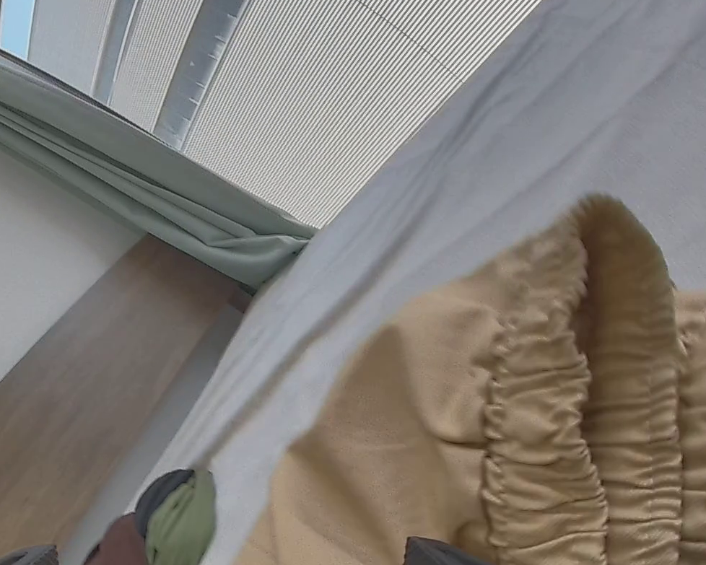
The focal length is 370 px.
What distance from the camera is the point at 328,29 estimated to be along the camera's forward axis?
91.6 cm

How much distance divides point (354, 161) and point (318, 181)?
121 mm

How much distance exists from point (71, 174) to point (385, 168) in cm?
102.0

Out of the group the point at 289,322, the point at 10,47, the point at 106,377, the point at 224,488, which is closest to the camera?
the point at 224,488

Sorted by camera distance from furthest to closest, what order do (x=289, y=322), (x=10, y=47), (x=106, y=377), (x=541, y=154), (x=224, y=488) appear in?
1. (x=10, y=47)
2. (x=106, y=377)
3. (x=289, y=322)
4. (x=224, y=488)
5. (x=541, y=154)

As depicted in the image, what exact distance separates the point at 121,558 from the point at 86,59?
1443mm

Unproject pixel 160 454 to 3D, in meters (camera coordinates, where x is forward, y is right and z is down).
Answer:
(0.828, -0.495, 0.454)

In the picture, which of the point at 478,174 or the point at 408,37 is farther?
the point at 408,37

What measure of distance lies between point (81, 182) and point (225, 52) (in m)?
0.641

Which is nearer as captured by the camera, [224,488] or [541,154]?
[541,154]

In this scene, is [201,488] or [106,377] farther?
[106,377]

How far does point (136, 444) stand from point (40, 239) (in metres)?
0.787

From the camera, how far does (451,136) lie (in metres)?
0.592

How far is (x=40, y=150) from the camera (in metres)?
1.019

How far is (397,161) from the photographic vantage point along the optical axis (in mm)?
860

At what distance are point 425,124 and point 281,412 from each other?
2.374ft

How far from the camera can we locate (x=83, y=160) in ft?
3.358

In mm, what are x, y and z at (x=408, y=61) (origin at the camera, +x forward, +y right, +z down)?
(944, 166, -559)

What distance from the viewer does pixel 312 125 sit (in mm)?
1060

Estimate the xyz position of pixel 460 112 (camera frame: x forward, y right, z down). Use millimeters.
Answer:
(648, 191, -287)

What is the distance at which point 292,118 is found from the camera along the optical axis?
1051mm

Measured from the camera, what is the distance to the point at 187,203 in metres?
1.120

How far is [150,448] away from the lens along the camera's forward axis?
2.697ft
